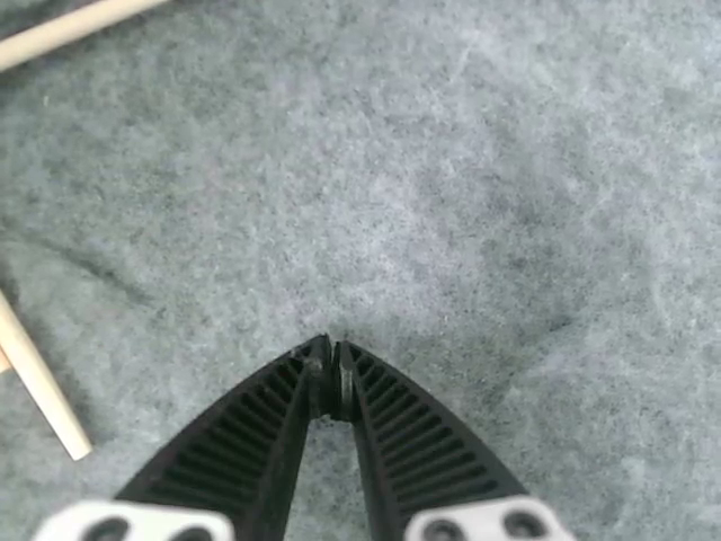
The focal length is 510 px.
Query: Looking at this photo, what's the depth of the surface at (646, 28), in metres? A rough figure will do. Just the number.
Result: 0.19
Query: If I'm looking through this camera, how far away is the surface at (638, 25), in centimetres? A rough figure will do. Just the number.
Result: 18
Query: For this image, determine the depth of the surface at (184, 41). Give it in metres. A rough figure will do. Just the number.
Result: 0.15
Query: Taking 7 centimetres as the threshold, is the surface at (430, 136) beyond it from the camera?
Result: Yes
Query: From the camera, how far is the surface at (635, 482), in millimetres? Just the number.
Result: 154
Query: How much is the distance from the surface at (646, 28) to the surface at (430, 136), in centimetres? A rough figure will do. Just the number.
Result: 10
